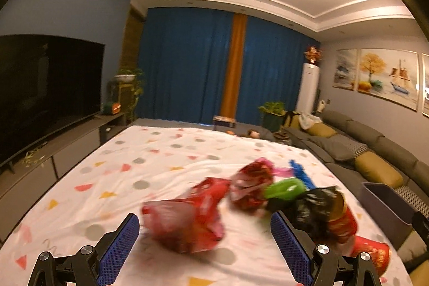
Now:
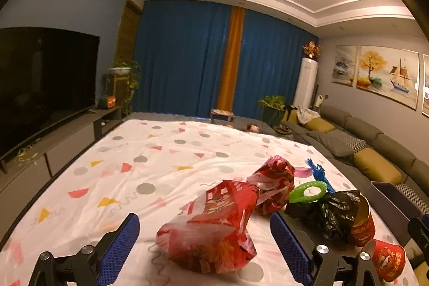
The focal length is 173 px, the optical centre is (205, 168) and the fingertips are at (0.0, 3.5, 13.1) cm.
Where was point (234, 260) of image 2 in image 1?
[204, 242]
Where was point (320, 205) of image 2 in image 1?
[296, 201]
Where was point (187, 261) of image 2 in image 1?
[167, 242]
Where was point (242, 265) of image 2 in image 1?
[212, 246]
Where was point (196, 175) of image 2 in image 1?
[186, 174]
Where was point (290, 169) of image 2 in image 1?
[269, 168]
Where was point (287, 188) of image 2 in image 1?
[265, 185]
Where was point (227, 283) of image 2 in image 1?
[201, 263]
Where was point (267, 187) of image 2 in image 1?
[247, 185]
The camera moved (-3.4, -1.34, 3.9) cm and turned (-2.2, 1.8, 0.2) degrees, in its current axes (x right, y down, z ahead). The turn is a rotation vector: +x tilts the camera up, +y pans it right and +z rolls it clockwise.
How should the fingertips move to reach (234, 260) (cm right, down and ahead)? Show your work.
In image 1: (204, 242)
Lens distortion: too large to triangulate
Estimated depth ≈ 14.6 cm
Right of the camera ≈ 2.8 cm
Down from the camera ≈ 8.8 cm
From the fingertips = (right, down, depth) - fingertips = (2.8, 8.8, 14.6) - (0.0, 3.5, 13.1) = (2.8, 5.3, 1.5) cm
Is that point where the fingertips would close? no
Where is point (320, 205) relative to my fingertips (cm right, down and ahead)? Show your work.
In image 1: (296, 201)
Lens distortion: too large to triangulate
Estimated depth ≈ 21.2 cm
Right of the camera ≈ 17.2 cm
Down from the camera ≈ 5.6 cm
From the fingertips = (right, down, depth) - fingertips = (17.2, 5.6, 21.2) - (0.0, 3.5, 13.1) = (17.2, 2.1, 8.1) cm
Is that point where the fingertips would close? no
